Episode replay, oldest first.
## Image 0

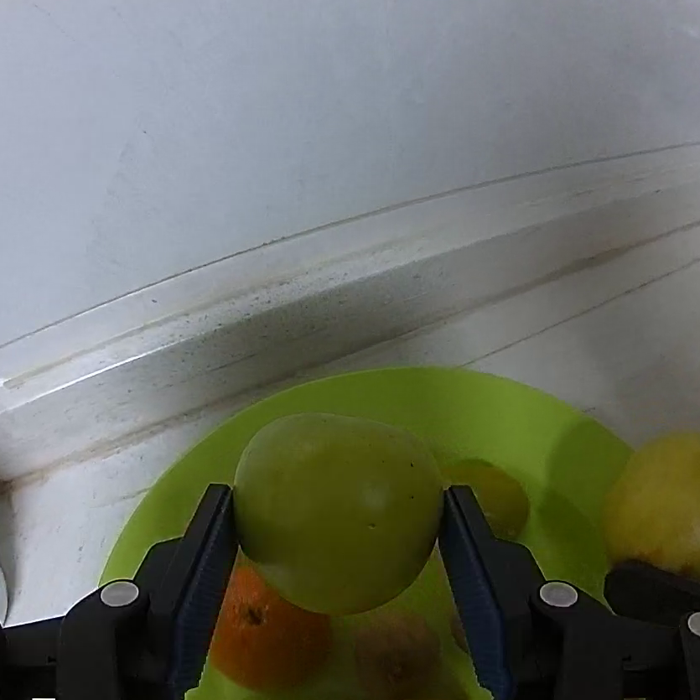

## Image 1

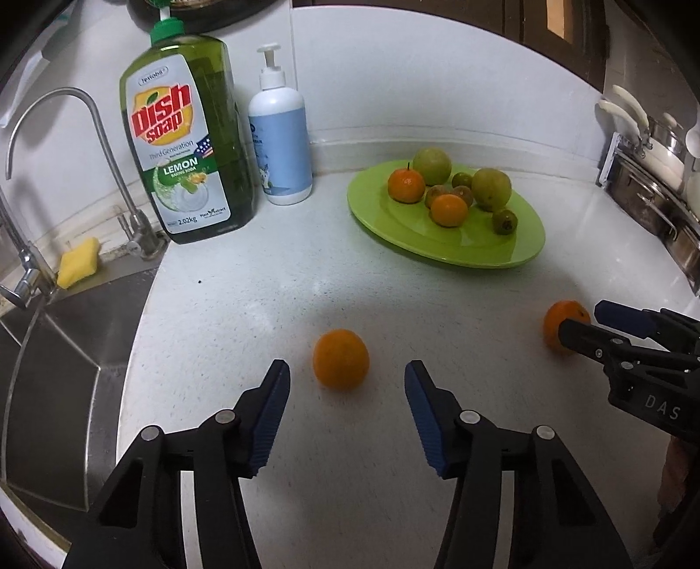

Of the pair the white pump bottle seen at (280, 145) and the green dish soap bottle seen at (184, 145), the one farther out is the white pump bottle.
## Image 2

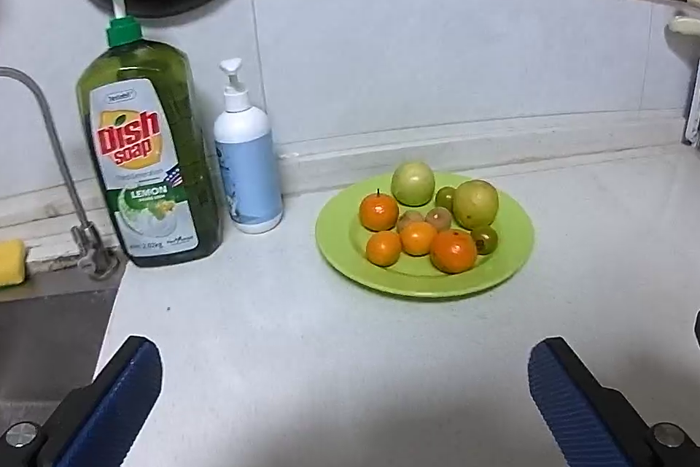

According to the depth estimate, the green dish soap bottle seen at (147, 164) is 0.384 m from the camera.
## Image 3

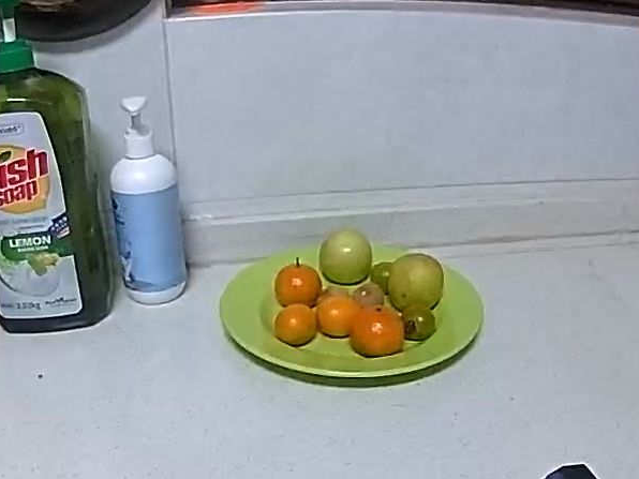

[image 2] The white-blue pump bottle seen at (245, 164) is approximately 0.058 m in width.
